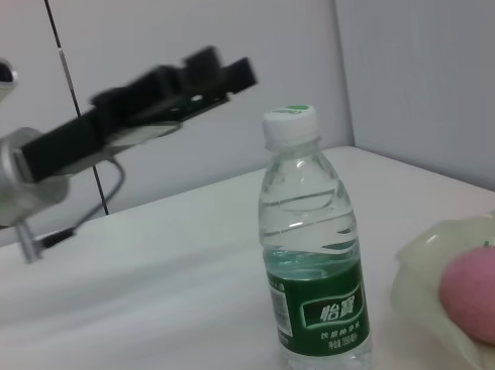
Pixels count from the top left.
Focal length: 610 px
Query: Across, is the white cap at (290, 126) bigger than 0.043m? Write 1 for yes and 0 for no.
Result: 0
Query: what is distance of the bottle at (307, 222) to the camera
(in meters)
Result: 0.354
